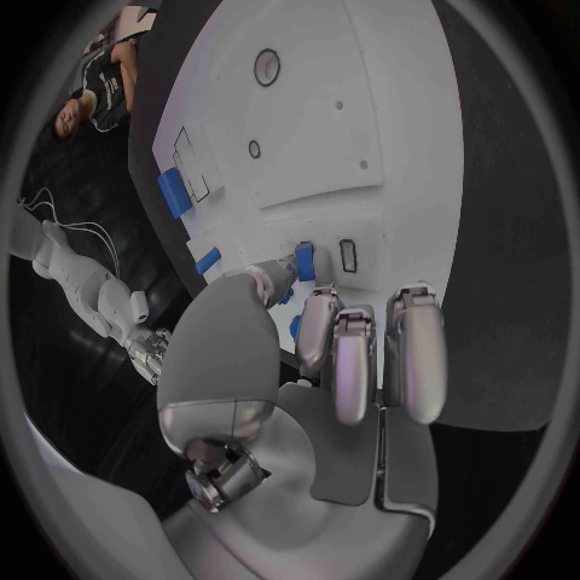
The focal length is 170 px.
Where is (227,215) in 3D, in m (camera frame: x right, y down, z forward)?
(-0.080, -0.074, 0.184)

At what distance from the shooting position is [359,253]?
0.114 m

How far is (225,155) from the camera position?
5.35 inches

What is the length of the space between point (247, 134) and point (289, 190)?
0.175ft

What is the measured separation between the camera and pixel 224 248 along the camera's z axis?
207 mm

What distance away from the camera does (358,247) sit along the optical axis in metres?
0.112

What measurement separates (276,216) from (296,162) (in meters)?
0.053

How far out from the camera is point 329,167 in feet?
0.302

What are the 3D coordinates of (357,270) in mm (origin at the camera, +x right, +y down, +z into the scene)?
(51, -13, 123)

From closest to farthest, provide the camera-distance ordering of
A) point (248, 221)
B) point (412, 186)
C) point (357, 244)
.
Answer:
point (412, 186)
point (357, 244)
point (248, 221)

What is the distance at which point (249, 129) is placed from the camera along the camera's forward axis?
0.339 feet

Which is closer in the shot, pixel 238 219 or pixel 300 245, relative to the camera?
pixel 300 245

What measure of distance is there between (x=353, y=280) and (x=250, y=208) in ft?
0.380

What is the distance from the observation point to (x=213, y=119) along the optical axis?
117mm

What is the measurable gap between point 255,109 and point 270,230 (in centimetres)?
8.5

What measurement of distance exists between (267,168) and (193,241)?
204 mm

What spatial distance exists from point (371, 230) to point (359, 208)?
0.015 m

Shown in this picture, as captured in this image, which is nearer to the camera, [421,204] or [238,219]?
[421,204]

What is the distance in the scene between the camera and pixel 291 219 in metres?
0.136

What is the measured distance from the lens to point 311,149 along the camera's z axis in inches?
3.59

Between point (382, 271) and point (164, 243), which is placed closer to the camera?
point (382, 271)

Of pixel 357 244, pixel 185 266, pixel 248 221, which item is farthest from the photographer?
pixel 185 266

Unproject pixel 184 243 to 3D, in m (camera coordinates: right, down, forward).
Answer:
(-0.249, -0.087, 0.321)
